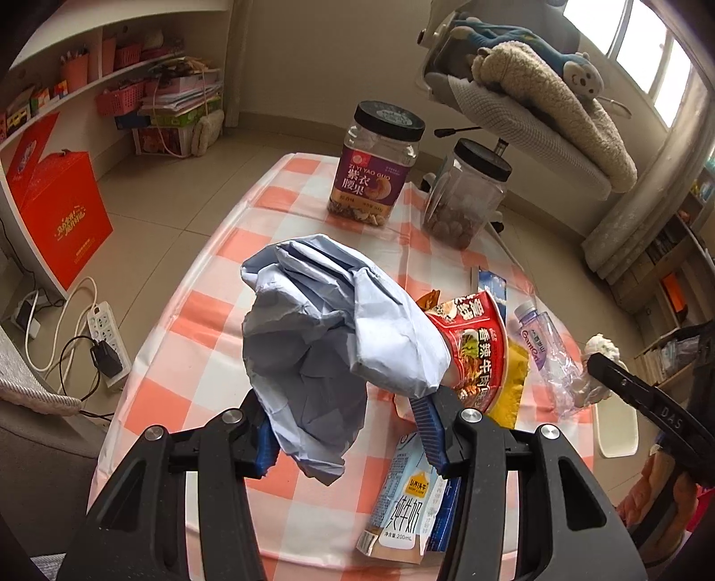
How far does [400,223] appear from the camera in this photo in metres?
0.422

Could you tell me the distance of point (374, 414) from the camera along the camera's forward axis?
24.6 cm

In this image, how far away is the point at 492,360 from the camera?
20.9 cm

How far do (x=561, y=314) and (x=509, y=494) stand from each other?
90.1 centimetres

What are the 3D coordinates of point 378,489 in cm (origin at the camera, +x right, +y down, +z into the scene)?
(2.4, 17.3, 20.2)

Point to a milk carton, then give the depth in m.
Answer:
(405, 505), 0.173 m

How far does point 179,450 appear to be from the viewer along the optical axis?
6.2 centimetres

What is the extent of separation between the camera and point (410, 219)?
43.7cm

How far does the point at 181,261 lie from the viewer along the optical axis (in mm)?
603

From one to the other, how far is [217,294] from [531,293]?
1.557 feet

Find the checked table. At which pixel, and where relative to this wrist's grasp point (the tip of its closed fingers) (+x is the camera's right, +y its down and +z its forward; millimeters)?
(215,340), offset (-137, 10, 119)

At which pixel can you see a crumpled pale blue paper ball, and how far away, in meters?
(331, 340), 0.088 meters

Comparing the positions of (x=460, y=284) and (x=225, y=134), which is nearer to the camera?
(x=460, y=284)

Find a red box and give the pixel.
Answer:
(58, 215)

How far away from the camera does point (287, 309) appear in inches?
3.19

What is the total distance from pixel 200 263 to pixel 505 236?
44.72 inches

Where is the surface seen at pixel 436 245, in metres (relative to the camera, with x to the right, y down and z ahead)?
(0.133, -0.079, 0.414)

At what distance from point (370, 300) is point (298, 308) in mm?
22

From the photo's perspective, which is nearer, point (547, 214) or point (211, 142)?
point (211, 142)

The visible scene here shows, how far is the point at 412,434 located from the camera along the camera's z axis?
0.703 ft
